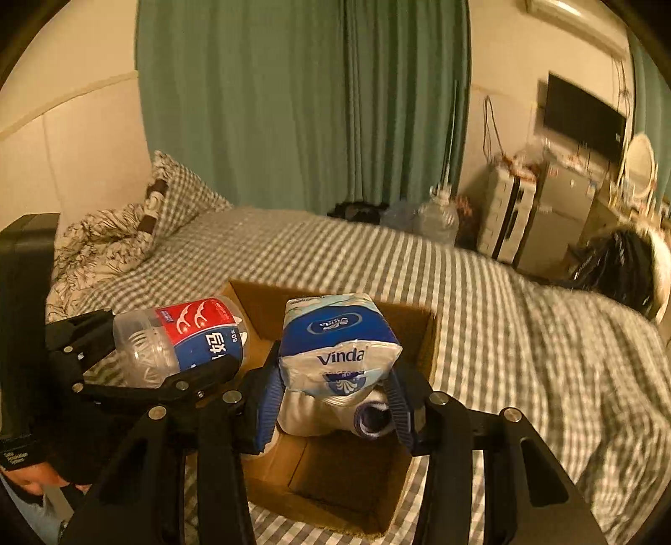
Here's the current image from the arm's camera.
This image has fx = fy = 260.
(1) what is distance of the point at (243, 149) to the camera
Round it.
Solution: 1.01 metres or so.
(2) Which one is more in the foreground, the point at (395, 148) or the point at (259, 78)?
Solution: The point at (259, 78), by the look of it.
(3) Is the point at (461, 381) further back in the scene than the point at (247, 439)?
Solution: Yes
